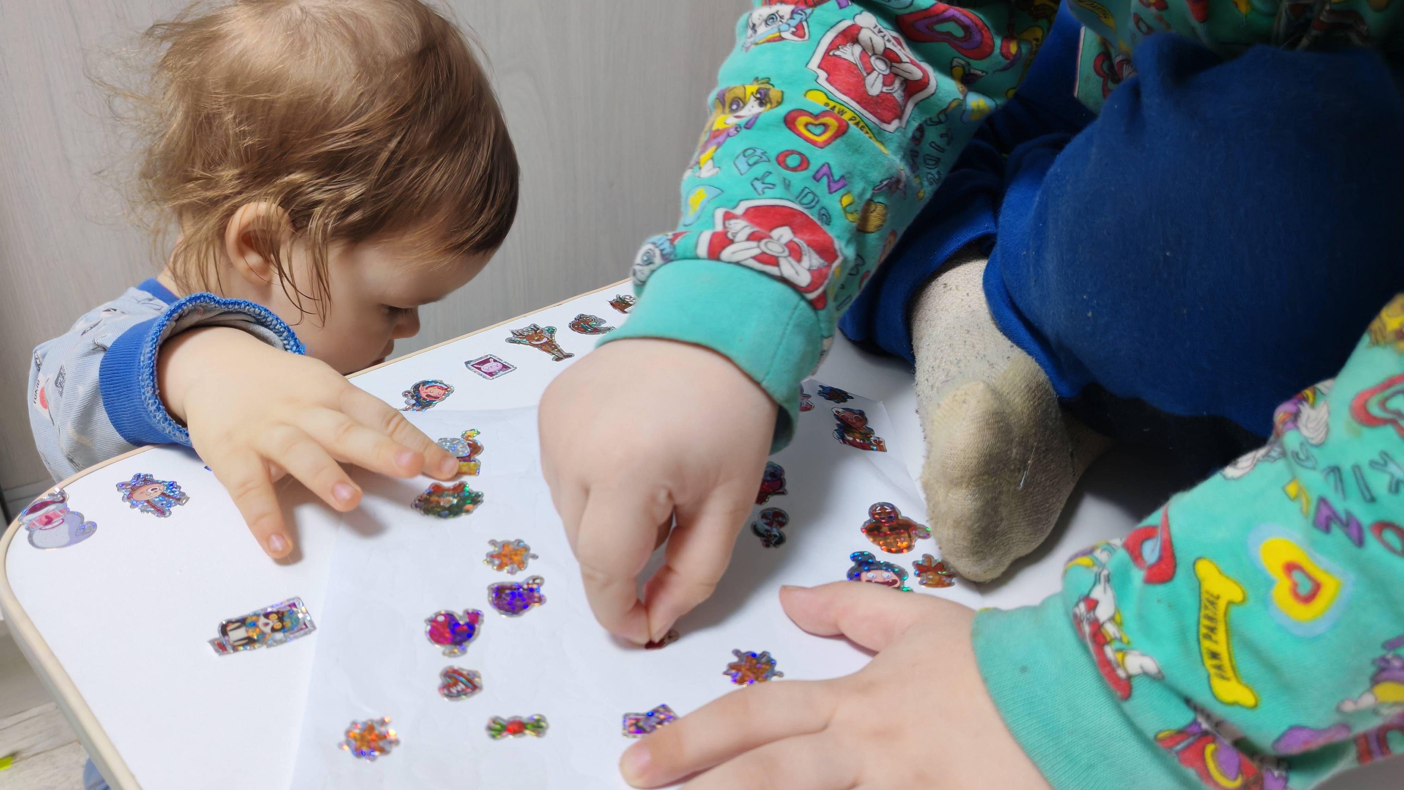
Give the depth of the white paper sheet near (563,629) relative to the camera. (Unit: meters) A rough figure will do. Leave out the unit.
0.33
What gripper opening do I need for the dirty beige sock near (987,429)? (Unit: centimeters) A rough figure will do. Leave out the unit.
6
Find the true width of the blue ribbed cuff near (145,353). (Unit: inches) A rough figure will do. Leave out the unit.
2
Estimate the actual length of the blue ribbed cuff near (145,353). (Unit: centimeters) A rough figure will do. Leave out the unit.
8
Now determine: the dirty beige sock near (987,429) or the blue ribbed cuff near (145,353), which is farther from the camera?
blue ribbed cuff
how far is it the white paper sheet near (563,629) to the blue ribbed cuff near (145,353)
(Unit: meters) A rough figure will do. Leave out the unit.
0.24
